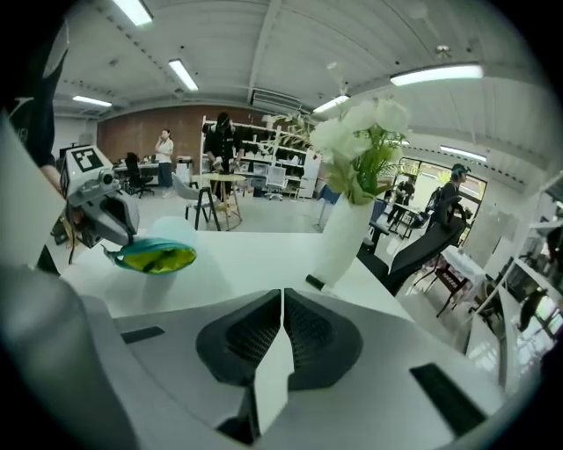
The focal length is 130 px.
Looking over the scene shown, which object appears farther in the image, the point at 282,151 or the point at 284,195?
the point at 284,195

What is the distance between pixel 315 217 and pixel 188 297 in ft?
9.313

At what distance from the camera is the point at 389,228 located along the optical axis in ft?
9.641

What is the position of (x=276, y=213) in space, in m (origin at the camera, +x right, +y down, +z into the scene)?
(-0.119, -0.242, 2.728)

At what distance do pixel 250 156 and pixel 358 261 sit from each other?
373.1 centimetres

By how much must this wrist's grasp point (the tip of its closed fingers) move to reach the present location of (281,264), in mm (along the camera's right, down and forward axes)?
(4, 39, 191)

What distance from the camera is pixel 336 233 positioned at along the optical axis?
0.209m

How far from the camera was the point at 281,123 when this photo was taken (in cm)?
324.4

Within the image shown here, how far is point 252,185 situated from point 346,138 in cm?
373.4

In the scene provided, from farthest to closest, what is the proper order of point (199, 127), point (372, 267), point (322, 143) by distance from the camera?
point (199, 127), point (372, 267), point (322, 143)

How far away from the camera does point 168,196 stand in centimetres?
263.2

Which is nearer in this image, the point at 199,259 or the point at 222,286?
the point at 222,286

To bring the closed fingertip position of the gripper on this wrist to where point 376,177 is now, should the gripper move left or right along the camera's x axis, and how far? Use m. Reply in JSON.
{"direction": "right", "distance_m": 0.134}

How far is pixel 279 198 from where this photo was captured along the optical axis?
11.927ft

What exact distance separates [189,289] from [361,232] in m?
0.308

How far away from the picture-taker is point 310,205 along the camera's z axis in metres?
3.685

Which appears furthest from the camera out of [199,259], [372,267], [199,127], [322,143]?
[199,127]

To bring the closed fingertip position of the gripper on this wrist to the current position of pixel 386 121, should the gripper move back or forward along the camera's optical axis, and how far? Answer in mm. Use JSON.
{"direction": "back", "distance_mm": 19}

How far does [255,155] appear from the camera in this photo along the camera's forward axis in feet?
11.003

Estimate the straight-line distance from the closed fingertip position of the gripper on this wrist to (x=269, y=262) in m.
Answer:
0.197

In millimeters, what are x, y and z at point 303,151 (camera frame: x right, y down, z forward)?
(634, -2167, 3620)

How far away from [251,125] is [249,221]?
2771mm

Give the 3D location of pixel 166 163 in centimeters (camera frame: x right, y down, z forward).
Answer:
(-251.4, -134.7, 219.9)

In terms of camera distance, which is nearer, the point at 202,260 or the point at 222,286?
the point at 222,286

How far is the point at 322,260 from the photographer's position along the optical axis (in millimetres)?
238

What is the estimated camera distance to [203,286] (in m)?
0.209

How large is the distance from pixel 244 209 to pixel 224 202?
95.7cm
